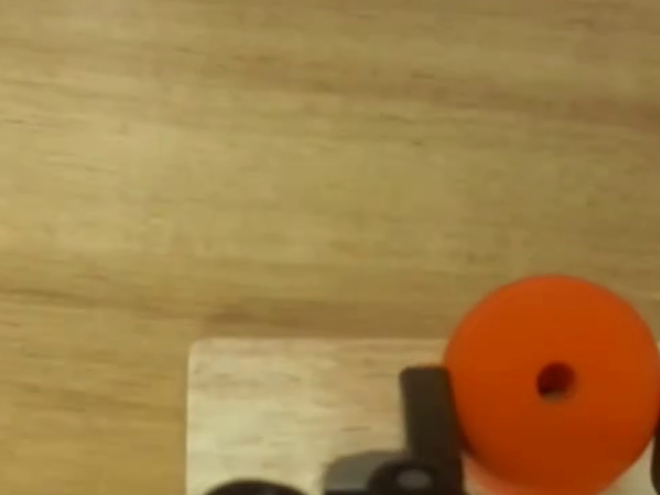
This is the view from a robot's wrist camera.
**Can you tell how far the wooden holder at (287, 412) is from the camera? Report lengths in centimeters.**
The depth is 19.8 centimeters.

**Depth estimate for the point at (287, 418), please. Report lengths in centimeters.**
The camera is 19.8 centimeters from the point at (287, 418).

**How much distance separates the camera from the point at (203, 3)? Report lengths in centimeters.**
Looks like 21.2 centimeters.

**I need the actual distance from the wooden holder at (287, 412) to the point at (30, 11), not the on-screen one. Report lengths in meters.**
My estimate is 0.097 meters.

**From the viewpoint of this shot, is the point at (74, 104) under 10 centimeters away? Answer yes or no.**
No.

